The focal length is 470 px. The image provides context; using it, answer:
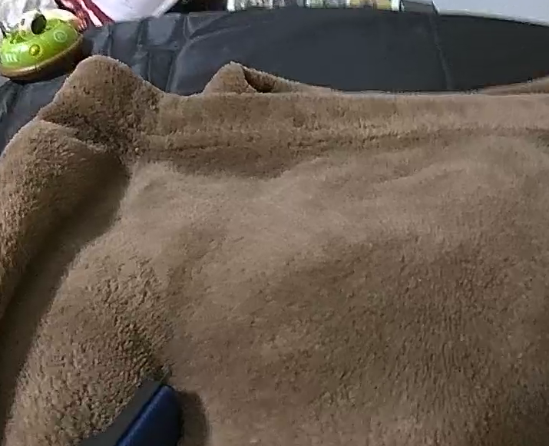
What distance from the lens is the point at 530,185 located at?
13.7cm

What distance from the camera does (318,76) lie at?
0.275m

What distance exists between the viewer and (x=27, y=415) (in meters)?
0.104

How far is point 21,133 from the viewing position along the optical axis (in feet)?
0.537

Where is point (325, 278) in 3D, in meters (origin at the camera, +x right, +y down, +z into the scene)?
(0.013, 0.014, 0.122)

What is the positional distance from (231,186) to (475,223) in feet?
0.277

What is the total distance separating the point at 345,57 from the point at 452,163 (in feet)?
0.547

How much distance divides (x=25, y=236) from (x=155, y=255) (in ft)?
0.155

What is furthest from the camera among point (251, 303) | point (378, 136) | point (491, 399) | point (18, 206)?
point (378, 136)

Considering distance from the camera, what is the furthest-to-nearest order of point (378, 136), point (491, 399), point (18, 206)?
point (378, 136) > point (18, 206) > point (491, 399)

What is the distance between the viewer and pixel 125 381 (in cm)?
11.1

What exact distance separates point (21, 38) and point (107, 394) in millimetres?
320

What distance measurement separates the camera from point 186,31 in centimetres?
33.8

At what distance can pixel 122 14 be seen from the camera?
826 millimetres

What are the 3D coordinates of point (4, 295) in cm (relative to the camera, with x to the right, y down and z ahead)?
(-8.4, 2.0, 12.7)

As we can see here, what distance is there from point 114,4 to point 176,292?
0.883 m

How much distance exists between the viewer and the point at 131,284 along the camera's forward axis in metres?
0.130

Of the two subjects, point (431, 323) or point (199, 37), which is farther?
point (199, 37)

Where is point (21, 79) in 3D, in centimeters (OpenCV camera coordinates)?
(-19.8, -10.9, 31.5)

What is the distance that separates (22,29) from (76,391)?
0.313 meters

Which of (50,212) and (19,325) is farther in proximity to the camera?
(50,212)

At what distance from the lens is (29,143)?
0.159 m

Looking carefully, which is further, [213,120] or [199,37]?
[199,37]
